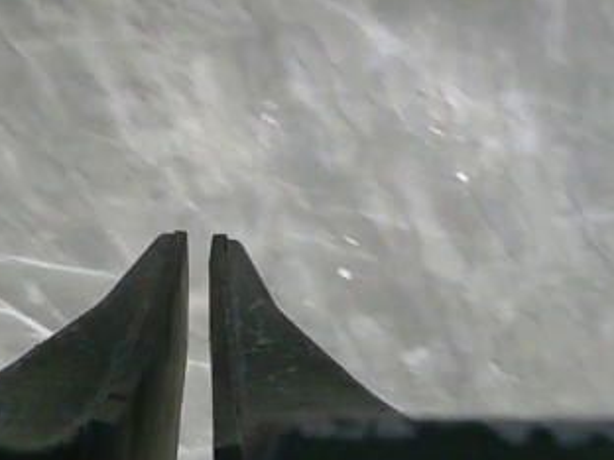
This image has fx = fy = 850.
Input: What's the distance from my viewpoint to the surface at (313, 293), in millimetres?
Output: 249 millimetres.
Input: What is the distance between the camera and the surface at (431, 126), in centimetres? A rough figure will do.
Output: 21 centimetres.
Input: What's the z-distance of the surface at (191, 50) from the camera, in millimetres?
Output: 212 millimetres.
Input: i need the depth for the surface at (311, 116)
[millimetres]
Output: 218 millimetres.
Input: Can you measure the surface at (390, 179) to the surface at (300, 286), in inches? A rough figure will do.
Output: 2 inches.
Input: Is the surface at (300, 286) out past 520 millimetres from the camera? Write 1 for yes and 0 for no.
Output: 0
